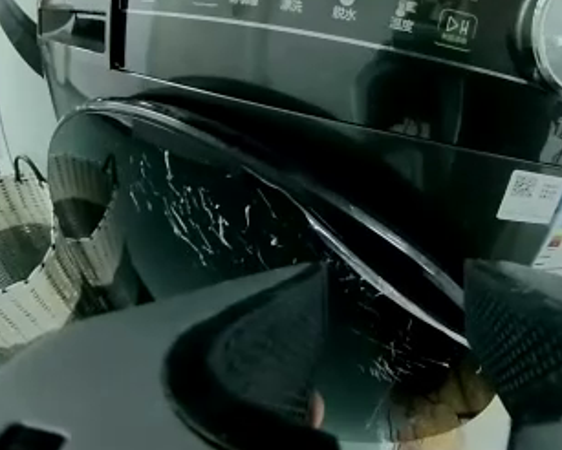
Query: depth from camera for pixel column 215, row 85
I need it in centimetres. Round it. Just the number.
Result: 16
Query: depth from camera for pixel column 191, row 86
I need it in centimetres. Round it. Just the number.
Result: 17
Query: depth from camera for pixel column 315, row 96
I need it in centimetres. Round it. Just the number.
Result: 14
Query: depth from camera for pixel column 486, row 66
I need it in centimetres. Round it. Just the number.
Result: 9
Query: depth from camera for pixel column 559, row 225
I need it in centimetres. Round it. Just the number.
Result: 13
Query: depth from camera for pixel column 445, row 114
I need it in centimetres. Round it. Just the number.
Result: 12
